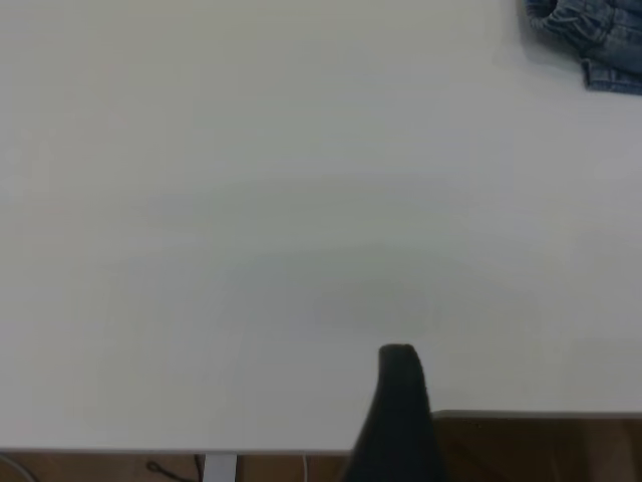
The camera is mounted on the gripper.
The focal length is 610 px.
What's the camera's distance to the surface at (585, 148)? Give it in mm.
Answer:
approx. 452 mm
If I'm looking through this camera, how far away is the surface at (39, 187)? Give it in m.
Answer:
approx. 0.430 m
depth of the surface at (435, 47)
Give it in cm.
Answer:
approx. 50.7 cm
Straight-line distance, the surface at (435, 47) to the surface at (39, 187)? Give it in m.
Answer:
approx. 0.322 m
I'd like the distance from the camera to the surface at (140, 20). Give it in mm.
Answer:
approx. 528 mm
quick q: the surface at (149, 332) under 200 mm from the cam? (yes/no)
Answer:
no
